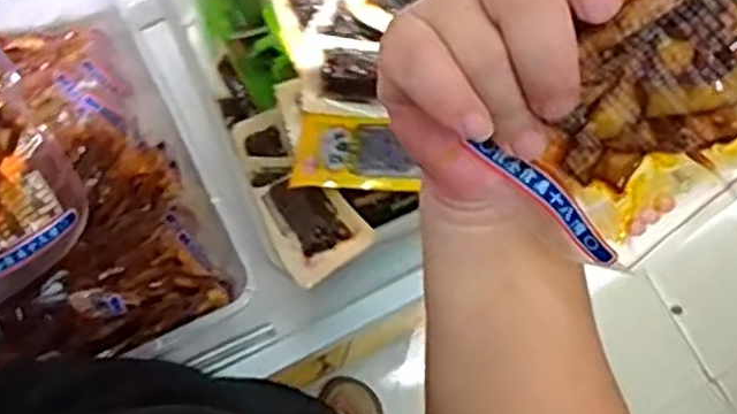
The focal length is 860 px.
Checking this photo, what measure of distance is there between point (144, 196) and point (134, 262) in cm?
5.0

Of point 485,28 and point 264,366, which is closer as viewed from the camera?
point 485,28

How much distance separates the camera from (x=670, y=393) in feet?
4.597

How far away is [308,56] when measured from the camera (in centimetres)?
58.3

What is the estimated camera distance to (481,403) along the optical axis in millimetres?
335

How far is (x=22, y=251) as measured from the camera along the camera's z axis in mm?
393

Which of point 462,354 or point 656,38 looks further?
point 462,354

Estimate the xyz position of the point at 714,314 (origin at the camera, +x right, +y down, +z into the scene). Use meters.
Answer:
(0.562, 0.175, 1.436)

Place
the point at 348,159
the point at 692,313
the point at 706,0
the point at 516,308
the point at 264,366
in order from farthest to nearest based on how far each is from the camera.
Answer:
the point at 692,313 > the point at 264,366 > the point at 348,159 > the point at 516,308 > the point at 706,0

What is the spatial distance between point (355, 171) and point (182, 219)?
0.433ft

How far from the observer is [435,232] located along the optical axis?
0.314 m

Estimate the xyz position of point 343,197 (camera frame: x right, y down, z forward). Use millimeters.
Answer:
(-17, -7, 566)

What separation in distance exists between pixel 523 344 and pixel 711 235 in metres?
1.257

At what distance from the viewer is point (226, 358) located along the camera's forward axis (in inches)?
25.82

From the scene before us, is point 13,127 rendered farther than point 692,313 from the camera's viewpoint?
No

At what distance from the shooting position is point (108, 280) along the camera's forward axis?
60.0 centimetres

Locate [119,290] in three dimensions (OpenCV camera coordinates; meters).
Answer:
(-0.174, 0.058, 0.594)

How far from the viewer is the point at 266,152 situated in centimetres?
62.8

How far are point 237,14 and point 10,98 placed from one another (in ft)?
1.062

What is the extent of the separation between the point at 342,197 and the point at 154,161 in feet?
0.509

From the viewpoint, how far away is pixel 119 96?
67.3 centimetres

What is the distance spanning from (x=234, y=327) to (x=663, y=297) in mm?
952

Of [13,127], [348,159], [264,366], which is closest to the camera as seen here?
[13,127]
